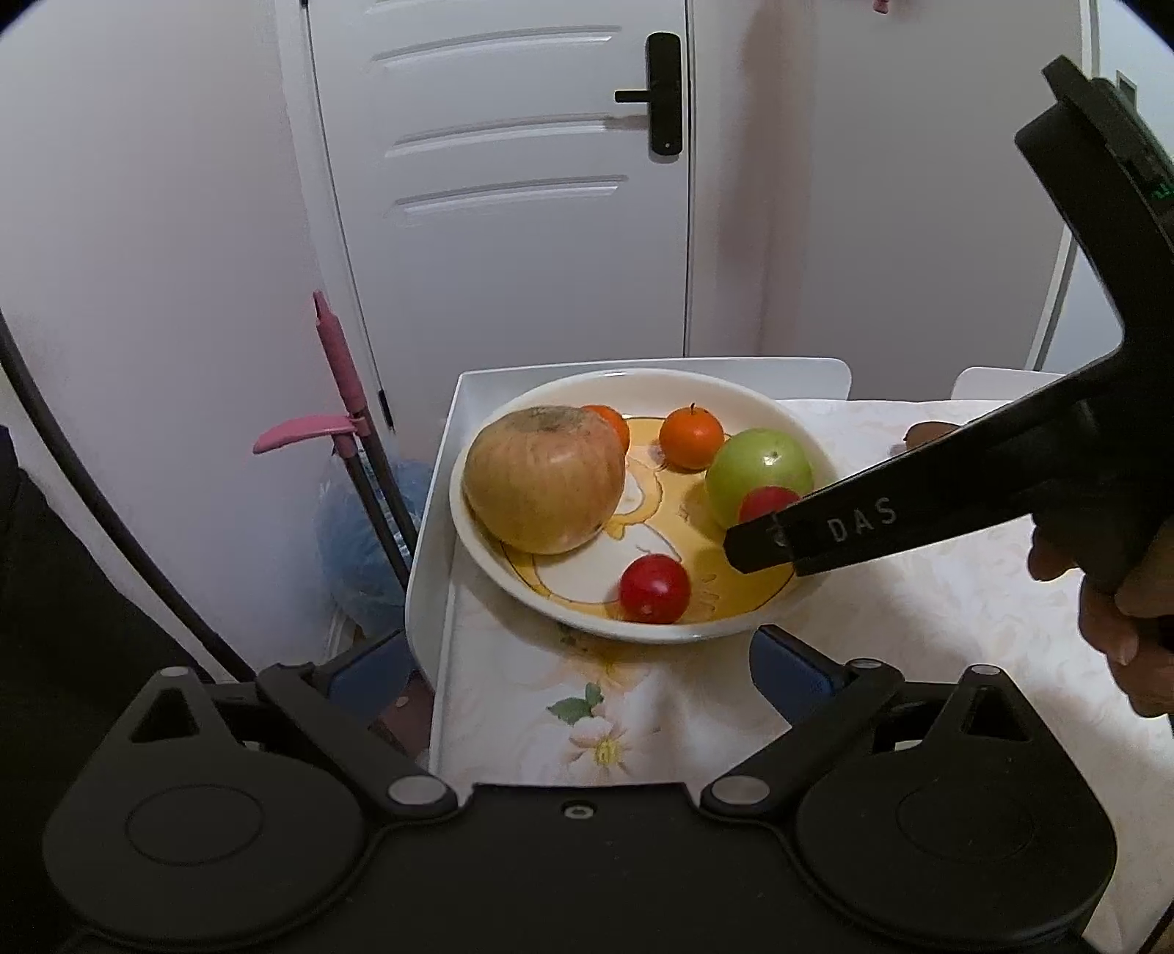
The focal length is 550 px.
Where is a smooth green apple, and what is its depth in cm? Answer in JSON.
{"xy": [756, 459], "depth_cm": 24.0}
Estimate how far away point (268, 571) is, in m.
0.84
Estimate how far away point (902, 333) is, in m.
0.67
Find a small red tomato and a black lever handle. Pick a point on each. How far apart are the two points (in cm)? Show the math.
Small red tomato: at (654, 588), depth ≈ 21.6 cm
Black lever handle: at (662, 51), depth ≈ 78.8 cm
Offset across the image ≈ 94.0 cm
Depth offset = 78.8 - 21.6 = 57.2 cm
Distance = √(offset across the image² + depth offset²) = √(94.0² + 57.2²) = 110.0 cm
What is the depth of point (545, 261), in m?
1.12
